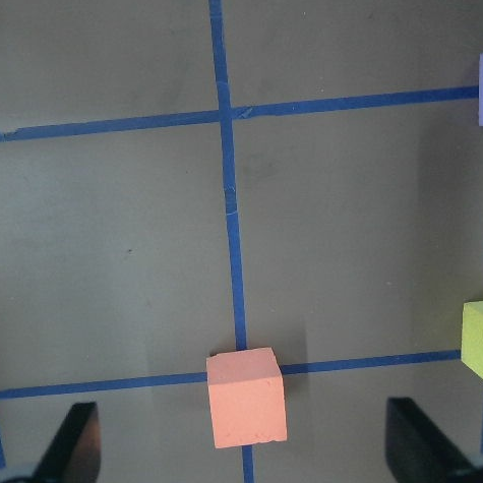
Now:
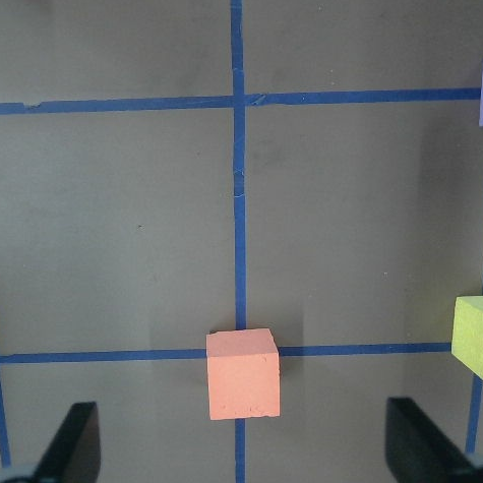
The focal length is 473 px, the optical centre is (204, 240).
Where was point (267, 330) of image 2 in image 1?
[269, 350]
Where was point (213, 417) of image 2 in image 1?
[218, 445]
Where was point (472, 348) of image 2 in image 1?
[482, 355]
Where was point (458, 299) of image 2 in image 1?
[465, 305]
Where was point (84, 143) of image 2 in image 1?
[66, 169]
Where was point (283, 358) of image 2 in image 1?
[287, 377]
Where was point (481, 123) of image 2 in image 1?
[480, 123]
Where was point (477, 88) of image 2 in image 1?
[474, 87]
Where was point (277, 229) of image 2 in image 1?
[273, 245]
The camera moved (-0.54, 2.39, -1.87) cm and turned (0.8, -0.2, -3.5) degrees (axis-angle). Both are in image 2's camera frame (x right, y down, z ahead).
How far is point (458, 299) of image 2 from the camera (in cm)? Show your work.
Same point in image 1: (465, 305)
Lens distortion: small
With the camera's turn undone = (465, 305) rotated by (-0.8, 0.2, 3.5) degrees = (463, 328)
Disparity in y = 328 − 299 = 29 px
Pixels from centre = 328 − 240 = 88 px
Depth = (focal length × move down − pixels from centre × move ahead) ÷ disparity = (473 × 2.39 − 88 × (-1.87)) ÷ 29 = (1130.47 − (-164.56)) ÷ 29 = 1295.03 ÷ 29 = 44.7 cm
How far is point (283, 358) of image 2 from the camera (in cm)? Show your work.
Same point in image 1: (287, 377)
Lens distortion: small
With the camera's turn undone = (287, 377) rotated by (-0.8, 0.2, 3.5) degrees = (280, 389)
Disparity in y = 389 − 358 = 31 px
Pixels from centre = 389 − 240 = 149 px
Depth = (focal length × move down − pixels from centre × move ahead) ÷ disparity = (473 × 2.39 − 149 × (-1.87)) ÷ 31 = (1130.47 − (-278.63)) ÷ 31 = 1409.1 ÷ 31 = 45.5 cm
